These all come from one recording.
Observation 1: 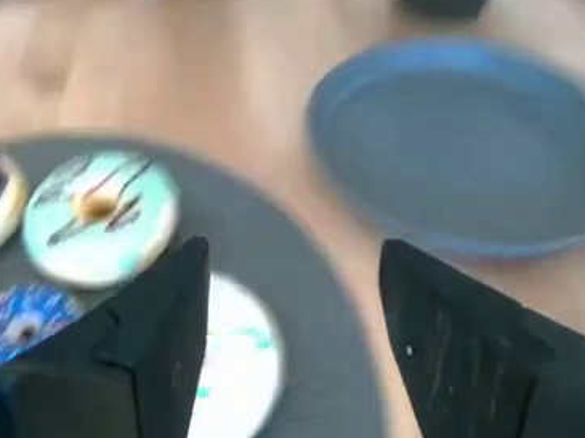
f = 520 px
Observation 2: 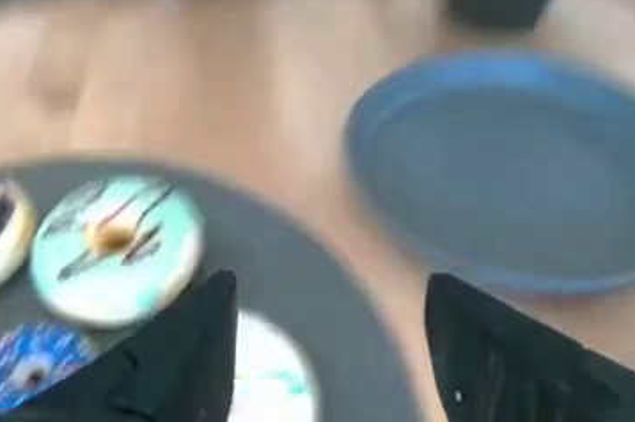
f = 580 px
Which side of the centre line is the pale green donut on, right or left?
left
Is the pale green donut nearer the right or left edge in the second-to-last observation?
left
